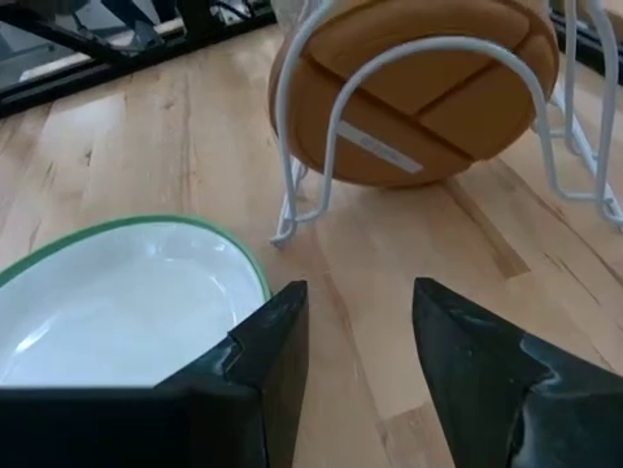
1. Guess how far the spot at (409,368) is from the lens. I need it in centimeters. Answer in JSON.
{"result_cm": 24.5}
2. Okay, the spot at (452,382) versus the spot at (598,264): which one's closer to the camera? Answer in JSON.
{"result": "spot at (452,382)"}
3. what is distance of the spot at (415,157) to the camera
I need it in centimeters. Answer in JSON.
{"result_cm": 30.1}
